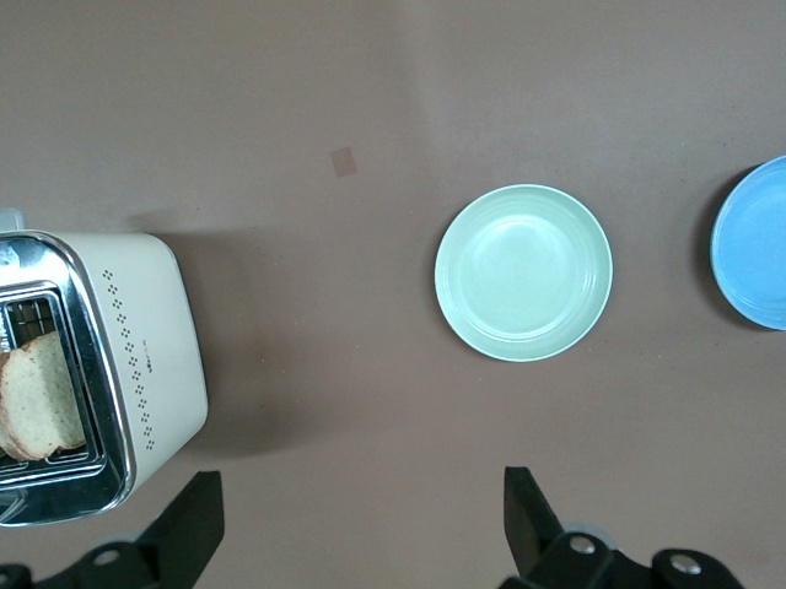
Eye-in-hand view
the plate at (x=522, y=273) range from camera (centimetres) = 55
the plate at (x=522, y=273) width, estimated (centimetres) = 20
